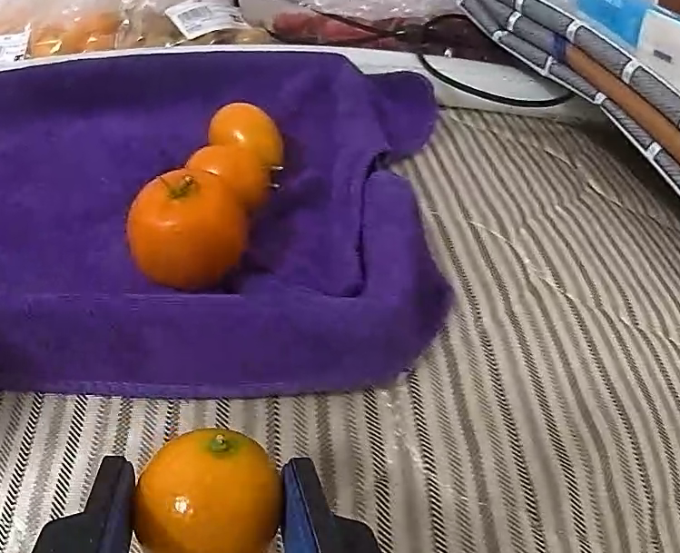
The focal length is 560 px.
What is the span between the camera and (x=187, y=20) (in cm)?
34.8

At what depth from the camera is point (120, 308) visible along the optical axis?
0.495 ft

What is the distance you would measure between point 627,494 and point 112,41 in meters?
0.408

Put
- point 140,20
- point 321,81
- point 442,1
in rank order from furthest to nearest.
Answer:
point 140,20 → point 442,1 → point 321,81

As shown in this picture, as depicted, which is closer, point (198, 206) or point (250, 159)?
point (198, 206)

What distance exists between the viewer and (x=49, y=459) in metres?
0.148

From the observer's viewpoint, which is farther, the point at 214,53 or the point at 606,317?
the point at 214,53

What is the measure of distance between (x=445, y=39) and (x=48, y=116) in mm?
266

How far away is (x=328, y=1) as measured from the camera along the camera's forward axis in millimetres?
343

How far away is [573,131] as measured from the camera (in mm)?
357

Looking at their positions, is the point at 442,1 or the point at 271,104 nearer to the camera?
the point at 271,104

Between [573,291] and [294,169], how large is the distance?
0.454ft

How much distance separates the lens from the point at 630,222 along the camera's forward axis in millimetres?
280

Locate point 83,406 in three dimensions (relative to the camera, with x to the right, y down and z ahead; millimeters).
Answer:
(-82, 42, 165)

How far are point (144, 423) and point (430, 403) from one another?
0.093 m

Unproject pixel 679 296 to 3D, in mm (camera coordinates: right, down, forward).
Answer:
(169, 5, 238)

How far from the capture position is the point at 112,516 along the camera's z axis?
84mm

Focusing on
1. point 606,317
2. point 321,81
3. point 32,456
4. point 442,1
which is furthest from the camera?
point 442,1

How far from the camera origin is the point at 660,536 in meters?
0.150

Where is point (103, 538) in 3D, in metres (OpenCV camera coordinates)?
(-0.037, 0.043, 0.078)

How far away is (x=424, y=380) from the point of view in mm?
188

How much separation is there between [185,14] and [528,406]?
0.326 meters

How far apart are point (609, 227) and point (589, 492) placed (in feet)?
0.523
